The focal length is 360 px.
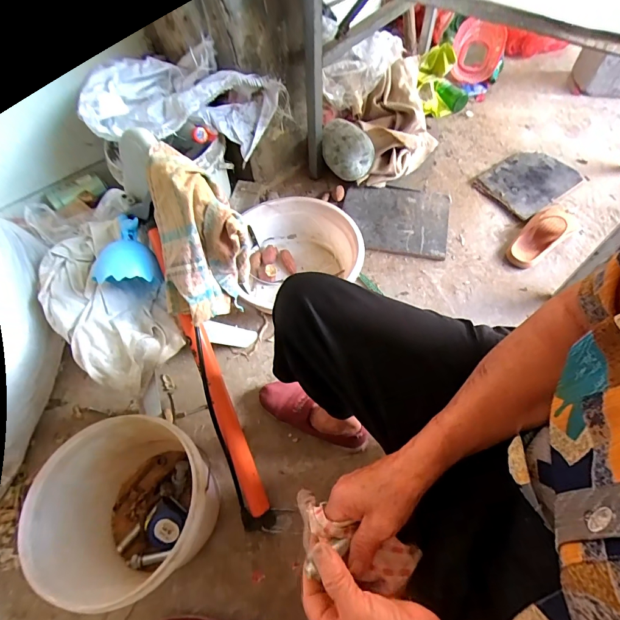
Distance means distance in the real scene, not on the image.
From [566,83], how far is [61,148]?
1.74 m

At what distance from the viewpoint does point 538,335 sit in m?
0.32

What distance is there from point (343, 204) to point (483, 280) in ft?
1.42

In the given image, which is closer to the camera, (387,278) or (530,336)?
(530,336)

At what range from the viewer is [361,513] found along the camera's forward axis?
1.069 ft

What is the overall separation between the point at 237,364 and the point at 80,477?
1.153ft

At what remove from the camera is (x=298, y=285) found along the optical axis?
0.42 m

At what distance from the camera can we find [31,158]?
3.067ft

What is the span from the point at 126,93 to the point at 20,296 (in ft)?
1.56

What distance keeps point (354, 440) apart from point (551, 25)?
704 mm

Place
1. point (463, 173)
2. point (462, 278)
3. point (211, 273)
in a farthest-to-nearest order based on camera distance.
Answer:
point (463, 173), point (462, 278), point (211, 273)

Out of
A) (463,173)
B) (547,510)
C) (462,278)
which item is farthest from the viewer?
(463,173)

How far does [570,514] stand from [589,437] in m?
0.05

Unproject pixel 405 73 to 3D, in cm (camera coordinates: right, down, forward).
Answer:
(29.6, -73.4, 111.8)

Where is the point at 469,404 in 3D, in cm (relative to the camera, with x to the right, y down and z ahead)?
(14.4, 8.5, 32.5)

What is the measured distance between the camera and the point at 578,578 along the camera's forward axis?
19.0cm

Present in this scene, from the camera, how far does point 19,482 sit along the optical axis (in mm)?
700

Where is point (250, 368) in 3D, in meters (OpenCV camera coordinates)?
(-0.137, 0.133, 0.824)

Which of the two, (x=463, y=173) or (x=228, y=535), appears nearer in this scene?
(x=228, y=535)

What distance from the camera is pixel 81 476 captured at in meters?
0.58

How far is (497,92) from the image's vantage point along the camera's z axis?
135.1 centimetres

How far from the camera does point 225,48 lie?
0.76 meters
